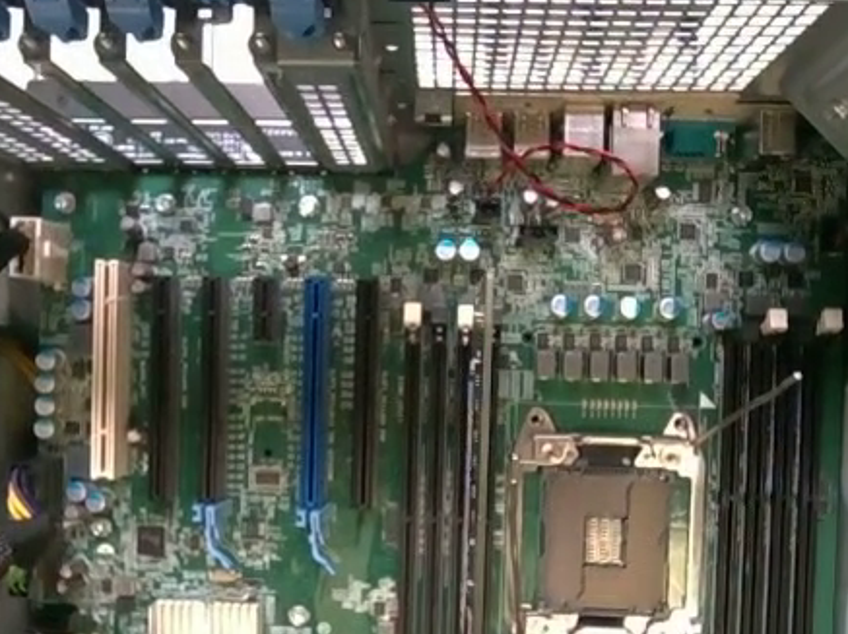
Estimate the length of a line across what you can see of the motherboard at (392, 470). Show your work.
Actual size ≈ 30.8 cm
Edges: (65, 489), (838, 445)
Size in pixels = √((838 − 65)² + (489 − 445)²) = 774 px
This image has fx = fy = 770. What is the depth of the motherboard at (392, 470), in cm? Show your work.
Distance from the camera = focal length × actual size / size in pixels = 770 × 30.8 / 774 = 30.6 cm
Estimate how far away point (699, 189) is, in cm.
30.1
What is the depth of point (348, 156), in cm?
28.3
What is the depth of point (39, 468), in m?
0.295
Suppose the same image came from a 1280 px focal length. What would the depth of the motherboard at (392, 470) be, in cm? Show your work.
Distance from the camera = focal length × actual size / size in pixels = 1280 × 30.8 / 774 = 50.9 cm
